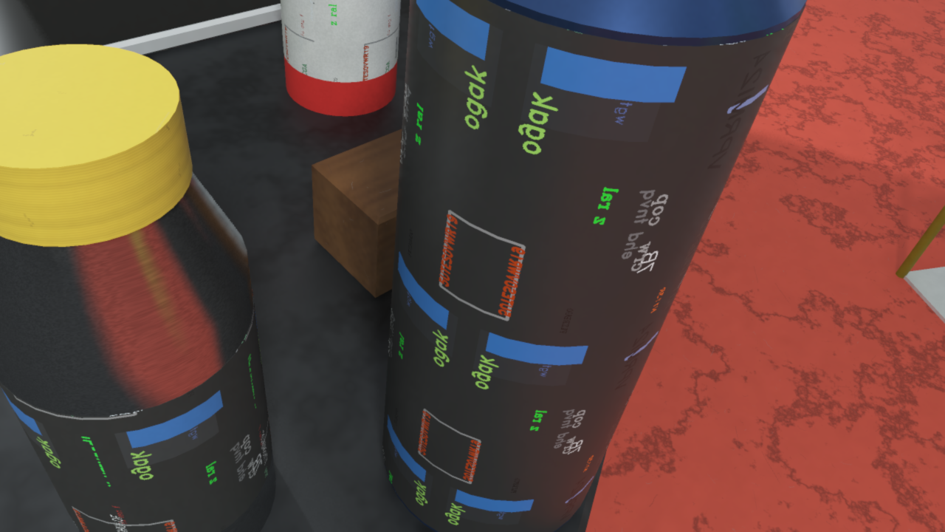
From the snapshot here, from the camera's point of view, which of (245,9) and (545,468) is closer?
(545,468)

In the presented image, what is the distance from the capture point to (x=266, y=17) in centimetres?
33.0

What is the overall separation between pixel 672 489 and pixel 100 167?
1.084 meters

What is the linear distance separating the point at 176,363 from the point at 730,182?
163.8cm

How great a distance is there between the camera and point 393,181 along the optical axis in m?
0.216

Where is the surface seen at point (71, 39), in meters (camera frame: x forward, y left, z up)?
(0.292, 0.156, 0.088)

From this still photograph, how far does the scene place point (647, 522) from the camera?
1031mm

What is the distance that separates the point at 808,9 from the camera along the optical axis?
2335 mm

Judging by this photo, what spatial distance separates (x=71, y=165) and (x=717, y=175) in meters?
0.085

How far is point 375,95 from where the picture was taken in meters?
0.291

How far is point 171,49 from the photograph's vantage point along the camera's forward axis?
0.310m

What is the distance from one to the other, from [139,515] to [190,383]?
3.6 cm

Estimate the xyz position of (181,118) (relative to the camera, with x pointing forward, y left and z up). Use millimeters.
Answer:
(106, 41, 21)

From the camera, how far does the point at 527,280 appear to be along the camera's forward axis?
0.110 metres

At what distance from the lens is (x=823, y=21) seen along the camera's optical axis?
2.285 m

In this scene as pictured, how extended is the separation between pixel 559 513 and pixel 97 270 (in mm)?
110

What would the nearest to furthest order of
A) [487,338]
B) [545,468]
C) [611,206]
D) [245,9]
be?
1. [611,206]
2. [487,338]
3. [545,468]
4. [245,9]

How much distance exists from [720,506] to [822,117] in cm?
119.7

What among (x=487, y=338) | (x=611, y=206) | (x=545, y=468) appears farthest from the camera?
(x=545, y=468)

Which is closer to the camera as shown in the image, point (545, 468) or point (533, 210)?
point (533, 210)

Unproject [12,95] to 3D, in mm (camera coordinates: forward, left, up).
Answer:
(100, 62, 23)

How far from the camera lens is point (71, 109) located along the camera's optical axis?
10.0 centimetres
